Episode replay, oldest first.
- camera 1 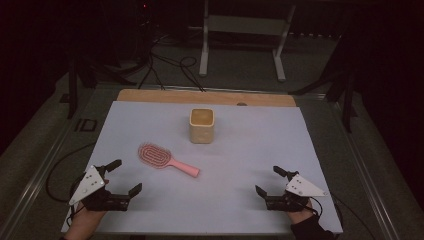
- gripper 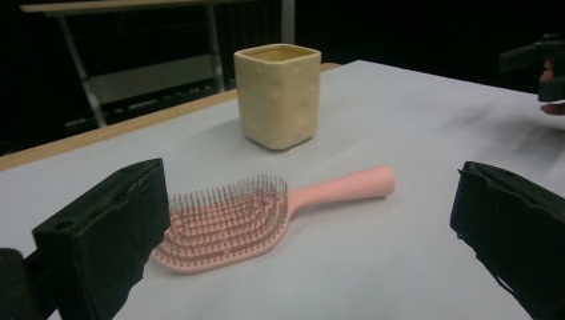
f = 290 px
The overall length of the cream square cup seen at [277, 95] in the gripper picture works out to 14.2 centimetres.
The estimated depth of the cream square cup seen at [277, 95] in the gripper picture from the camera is 31.7 centimetres.
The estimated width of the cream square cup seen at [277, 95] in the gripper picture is 10.0 centimetres.
